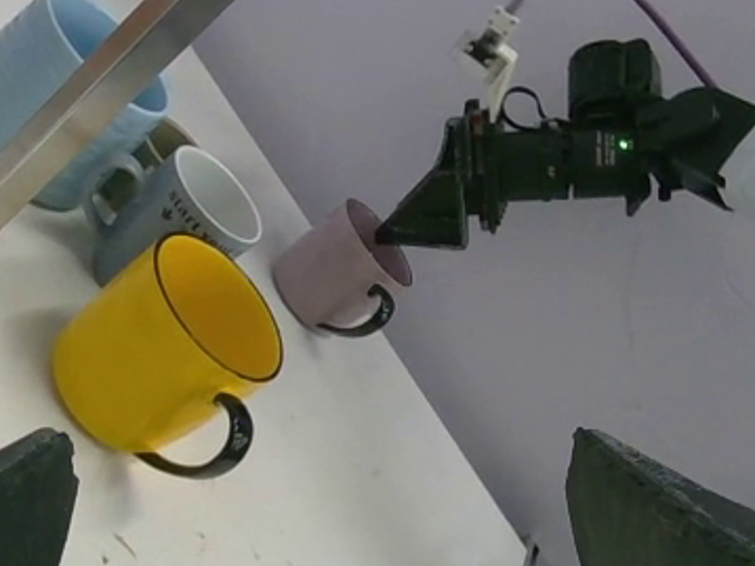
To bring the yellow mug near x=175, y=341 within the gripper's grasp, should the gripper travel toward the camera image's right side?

no

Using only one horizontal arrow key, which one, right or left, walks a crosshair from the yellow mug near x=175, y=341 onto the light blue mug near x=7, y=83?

left

